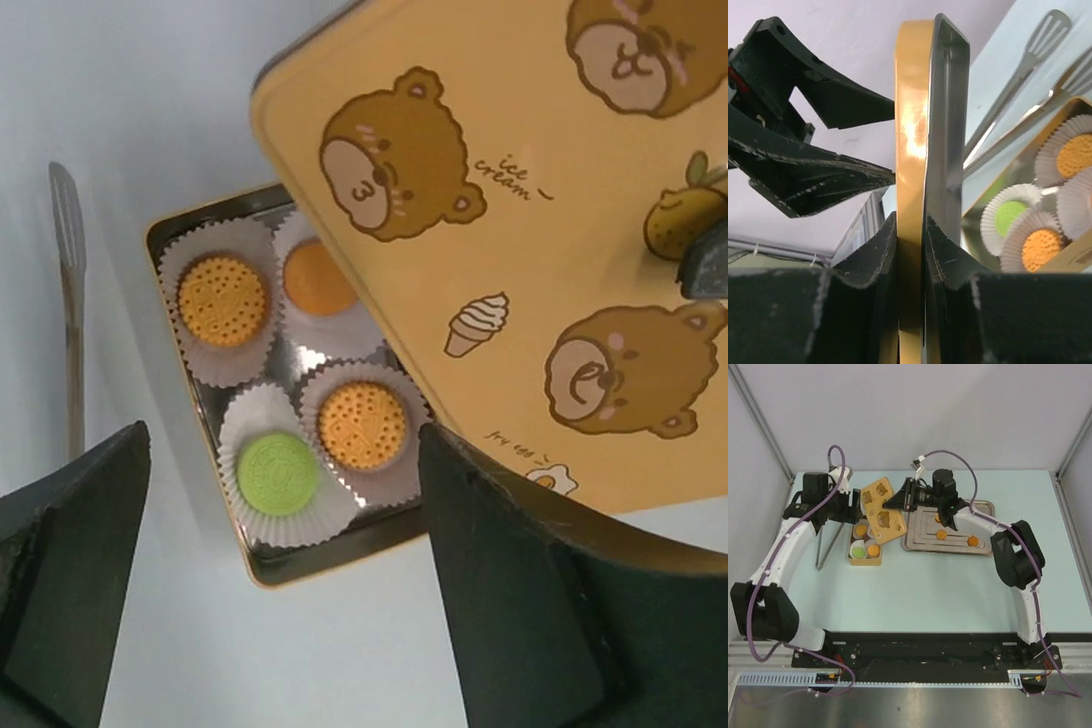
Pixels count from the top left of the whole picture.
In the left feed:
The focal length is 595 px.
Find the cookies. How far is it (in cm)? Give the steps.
Pixel: (224, 297)
Edge pixels: (223, 255), (223, 346)
Size in pixels = 346 - 255 = 91 px
True size: about 5.0 cm
Distance = focal length * true size / size in pixels = 595 * 5.0 / 91 = 32.7 cm
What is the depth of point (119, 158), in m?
0.332
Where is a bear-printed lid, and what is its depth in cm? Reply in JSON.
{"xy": [511, 227], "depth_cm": 15.1}
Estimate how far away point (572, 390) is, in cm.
18.1
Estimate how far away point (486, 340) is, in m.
0.176
